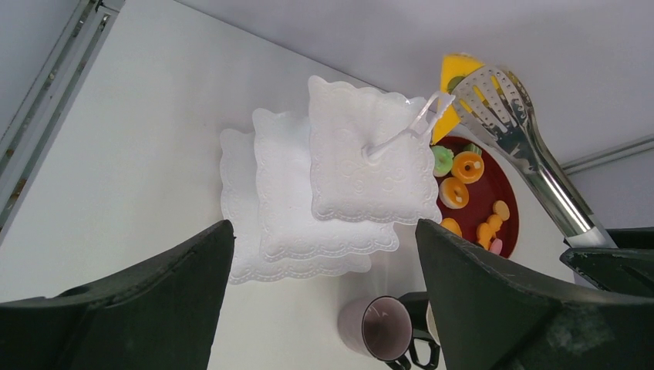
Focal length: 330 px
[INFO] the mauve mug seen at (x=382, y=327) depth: 55cm
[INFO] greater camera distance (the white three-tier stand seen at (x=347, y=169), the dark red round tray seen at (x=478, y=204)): The dark red round tray
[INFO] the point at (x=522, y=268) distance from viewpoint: 9cm
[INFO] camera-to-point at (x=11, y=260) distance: 39cm
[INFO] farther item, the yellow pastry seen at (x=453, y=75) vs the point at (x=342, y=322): The point at (x=342, y=322)
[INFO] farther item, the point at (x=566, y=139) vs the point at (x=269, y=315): The point at (x=566, y=139)
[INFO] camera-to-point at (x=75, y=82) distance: 49cm
